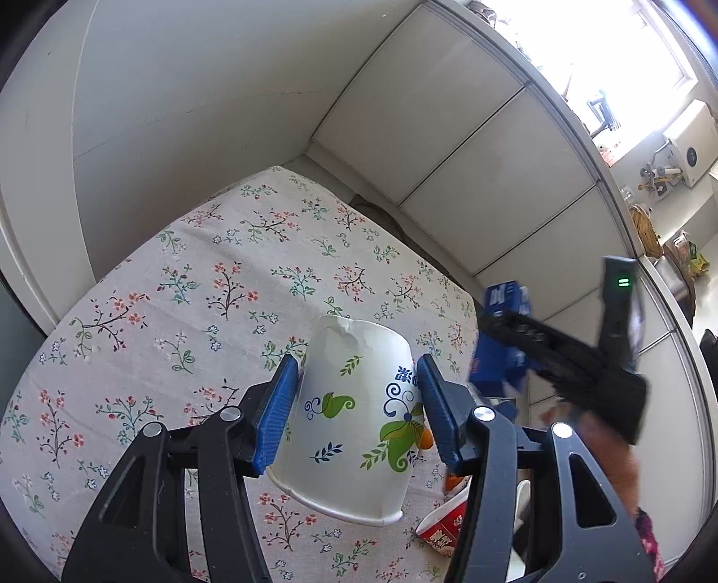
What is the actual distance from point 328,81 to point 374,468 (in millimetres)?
803

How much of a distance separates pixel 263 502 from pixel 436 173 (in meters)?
0.913

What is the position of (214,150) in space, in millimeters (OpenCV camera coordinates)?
(-271, -269, 418)

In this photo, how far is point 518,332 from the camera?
0.537ft

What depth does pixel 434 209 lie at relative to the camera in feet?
2.954

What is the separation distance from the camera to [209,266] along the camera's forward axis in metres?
0.242

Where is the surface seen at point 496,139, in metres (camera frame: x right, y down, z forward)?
(0.416, -0.467, 0.670)

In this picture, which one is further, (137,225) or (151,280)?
(137,225)

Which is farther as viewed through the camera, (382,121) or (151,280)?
(382,121)

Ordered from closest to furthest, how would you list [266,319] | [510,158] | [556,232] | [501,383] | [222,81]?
[501,383]
[266,319]
[222,81]
[510,158]
[556,232]

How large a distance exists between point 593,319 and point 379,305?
987mm

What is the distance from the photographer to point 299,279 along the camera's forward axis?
293 millimetres

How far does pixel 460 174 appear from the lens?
2.582 ft

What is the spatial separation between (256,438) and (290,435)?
3.3 centimetres

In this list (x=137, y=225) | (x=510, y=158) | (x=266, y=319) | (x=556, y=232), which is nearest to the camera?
(x=266, y=319)

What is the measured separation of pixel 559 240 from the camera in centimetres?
79.1

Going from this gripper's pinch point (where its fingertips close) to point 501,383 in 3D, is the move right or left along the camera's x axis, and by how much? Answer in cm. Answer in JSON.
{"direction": "right", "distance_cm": 11.0}

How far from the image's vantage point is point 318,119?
2.526 feet

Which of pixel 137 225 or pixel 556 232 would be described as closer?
pixel 137 225

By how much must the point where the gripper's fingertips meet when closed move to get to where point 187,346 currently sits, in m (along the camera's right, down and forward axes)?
(-0.141, 0.010, 0.065)

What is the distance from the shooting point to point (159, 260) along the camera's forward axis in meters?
0.211

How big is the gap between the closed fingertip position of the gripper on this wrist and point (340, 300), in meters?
0.183

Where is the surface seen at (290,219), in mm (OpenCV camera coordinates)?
(-86, -94, 336)

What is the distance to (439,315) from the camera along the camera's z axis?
1.352ft

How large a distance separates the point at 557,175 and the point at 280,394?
3.166 ft

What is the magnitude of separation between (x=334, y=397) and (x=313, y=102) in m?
0.786

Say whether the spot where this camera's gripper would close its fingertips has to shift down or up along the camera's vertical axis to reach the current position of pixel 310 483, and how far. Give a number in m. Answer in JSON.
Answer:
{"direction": "down", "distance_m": 0.034}
